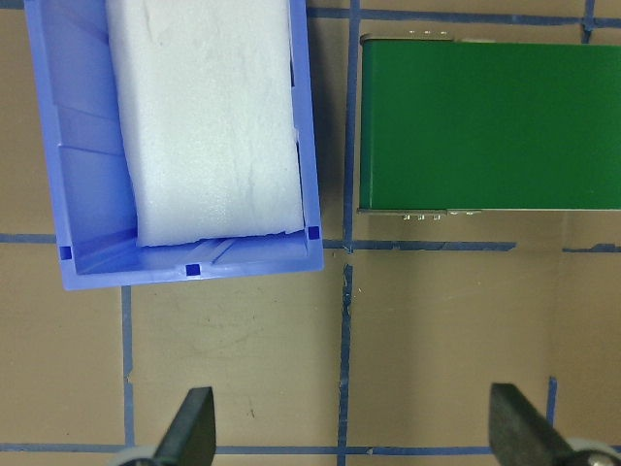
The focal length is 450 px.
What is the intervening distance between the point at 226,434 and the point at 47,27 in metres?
0.435

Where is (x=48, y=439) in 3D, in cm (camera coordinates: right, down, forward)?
(-30.8, 23.4, 51.3)

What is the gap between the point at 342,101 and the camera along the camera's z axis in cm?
47.3

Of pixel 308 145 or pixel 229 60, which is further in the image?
pixel 229 60

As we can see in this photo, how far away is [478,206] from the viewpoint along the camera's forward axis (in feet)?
1.369

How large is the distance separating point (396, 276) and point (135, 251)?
0.895 feet

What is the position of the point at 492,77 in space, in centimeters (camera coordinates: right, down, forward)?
(15.6, -14.0, 40.5)

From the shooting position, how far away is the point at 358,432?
1.711 feet

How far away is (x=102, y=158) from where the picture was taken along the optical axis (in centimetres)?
40.5

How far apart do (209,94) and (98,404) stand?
0.364m

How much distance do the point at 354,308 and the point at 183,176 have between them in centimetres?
22.9

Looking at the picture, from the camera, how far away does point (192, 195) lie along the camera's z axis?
17.27 inches

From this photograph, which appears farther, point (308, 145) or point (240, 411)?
point (240, 411)

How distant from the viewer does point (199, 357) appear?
1.658ft

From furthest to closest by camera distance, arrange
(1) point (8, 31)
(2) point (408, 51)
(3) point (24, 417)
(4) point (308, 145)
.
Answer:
(3) point (24, 417)
(1) point (8, 31)
(2) point (408, 51)
(4) point (308, 145)

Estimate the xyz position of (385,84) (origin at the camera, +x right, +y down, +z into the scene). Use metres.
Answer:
(0.059, -0.131, 0.400)

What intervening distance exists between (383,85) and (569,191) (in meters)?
0.198

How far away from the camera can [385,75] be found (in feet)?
1.310

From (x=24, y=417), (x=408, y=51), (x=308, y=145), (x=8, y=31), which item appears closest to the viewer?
(x=308, y=145)

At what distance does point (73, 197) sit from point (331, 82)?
0.269 meters

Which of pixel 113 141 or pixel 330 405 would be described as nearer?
pixel 113 141

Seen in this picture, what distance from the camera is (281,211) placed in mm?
442

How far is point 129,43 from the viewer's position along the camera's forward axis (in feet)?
1.380
